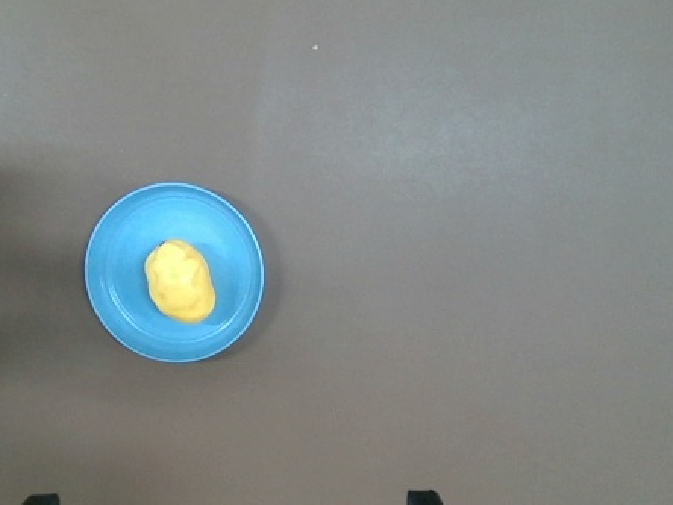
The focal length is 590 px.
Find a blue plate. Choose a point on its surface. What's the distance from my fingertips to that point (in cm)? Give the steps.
Where the fingertips would meet: at (234, 502), depth ≈ 16.4 cm
Blue plate: at (153, 214), depth ≈ 64.3 cm
Ahead = object depth - fingertip depth = 64.3 - 16.4 = 47.9 cm
Right of the fingertips ≈ -12.0 cm
Down from the fingertips ≈ -14.1 cm
Total distance = sqrt(ahead^2 + right^2 + down^2) = sqrt(47.9^2 + (-12.0)^2 + (-14.1)^2) = 51.4 cm
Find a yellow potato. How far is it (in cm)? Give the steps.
Pixel: (176, 270)
Edge pixels: (168, 240), (189, 322)
Size in pixels = sqrt((189 - 168)^2 + (322 - 240)^2) = 85 px
Actual size ≈ 9.0 cm
Distance from the camera = focal length * actual size / size in pixels = 590 * 9.0 / 85 = 62.5 cm
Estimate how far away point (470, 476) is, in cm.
68.0
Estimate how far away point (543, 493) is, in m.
0.677
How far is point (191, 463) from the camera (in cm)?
70.1
